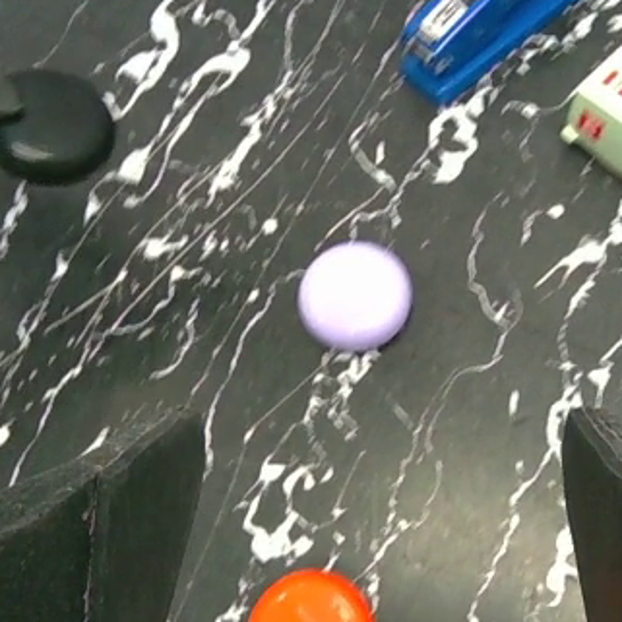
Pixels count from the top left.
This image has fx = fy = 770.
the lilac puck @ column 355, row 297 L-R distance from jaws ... 19mm to the left
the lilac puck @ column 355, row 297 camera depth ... 330mm
